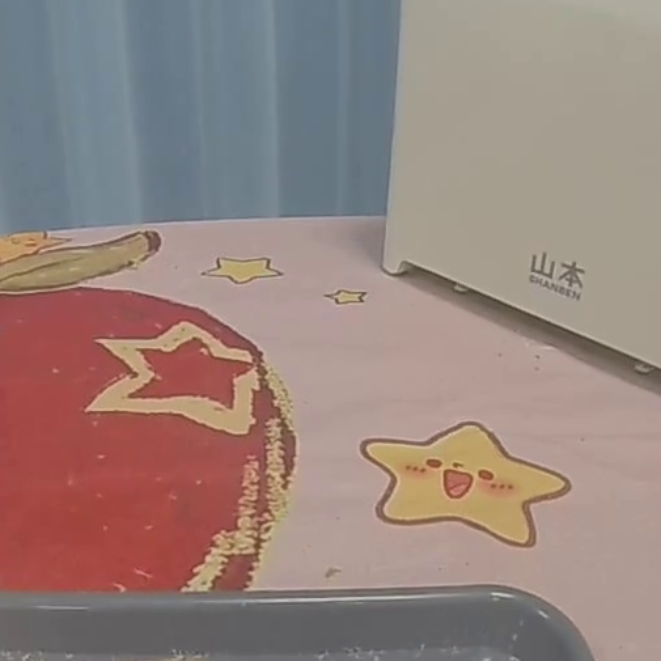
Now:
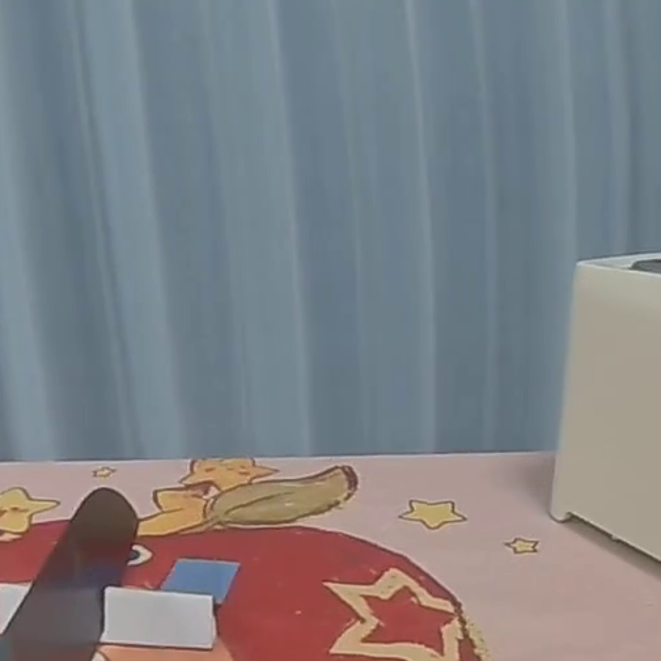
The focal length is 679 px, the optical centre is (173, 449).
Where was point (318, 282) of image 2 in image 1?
[149, 69]
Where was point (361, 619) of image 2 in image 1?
[133, 373]
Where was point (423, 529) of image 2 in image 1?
[228, 284]
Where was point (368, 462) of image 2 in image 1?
[177, 227]
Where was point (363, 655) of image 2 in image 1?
[128, 411]
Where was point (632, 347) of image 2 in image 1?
[475, 44]
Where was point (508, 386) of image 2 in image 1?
[360, 191]
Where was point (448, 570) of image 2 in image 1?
[251, 321]
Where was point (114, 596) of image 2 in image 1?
out of view
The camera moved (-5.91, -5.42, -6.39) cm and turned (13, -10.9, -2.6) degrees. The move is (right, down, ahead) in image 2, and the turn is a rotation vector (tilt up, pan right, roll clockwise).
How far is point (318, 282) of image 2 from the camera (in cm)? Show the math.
Same point in image 1: (149, 69)
Lens distortion: too large to triangulate
Estimated depth ≈ 95.0 cm
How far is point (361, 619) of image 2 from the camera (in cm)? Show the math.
Same point in image 1: (133, 373)
Lens distortion: too large to triangulate
Estimated depth ≈ 32.8 cm
